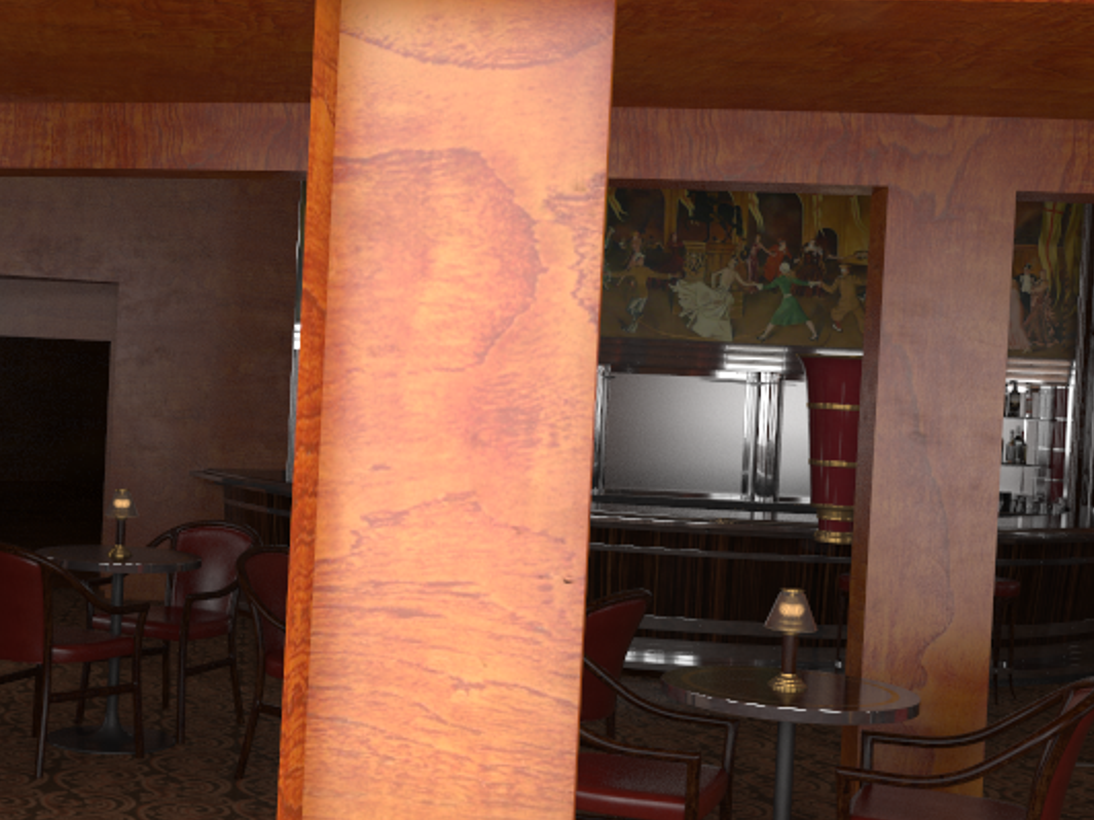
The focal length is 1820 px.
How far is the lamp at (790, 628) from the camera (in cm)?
465.4
